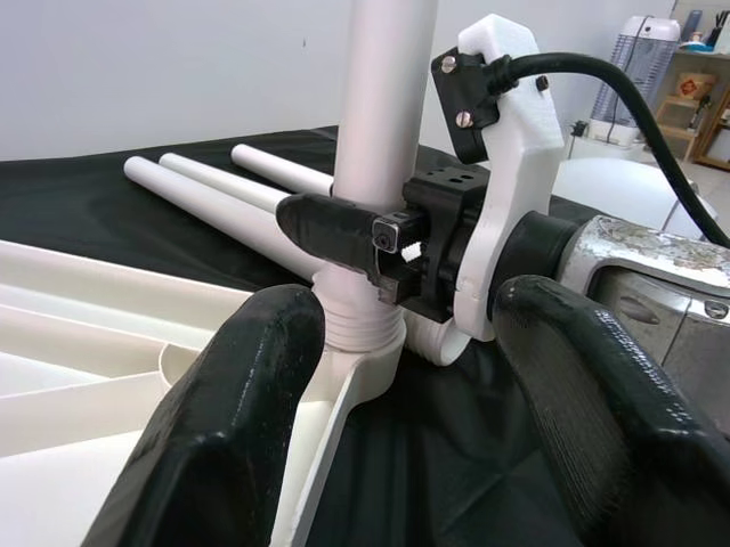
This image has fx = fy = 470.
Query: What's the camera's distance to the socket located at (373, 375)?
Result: Approx. 25.8 cm
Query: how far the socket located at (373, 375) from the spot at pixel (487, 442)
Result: Approx. 7.5 cm
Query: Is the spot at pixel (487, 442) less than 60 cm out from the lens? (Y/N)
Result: Y
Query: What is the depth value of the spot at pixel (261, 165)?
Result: Approx. 55.4 cm
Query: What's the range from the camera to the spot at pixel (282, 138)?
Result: Approx. 79.3 cm
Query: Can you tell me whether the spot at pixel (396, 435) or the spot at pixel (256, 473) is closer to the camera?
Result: The spot at pixel (256, 473)
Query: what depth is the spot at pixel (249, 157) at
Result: Approx. 56.8 cm
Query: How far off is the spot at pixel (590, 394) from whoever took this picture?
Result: Approx. 6.7 cm
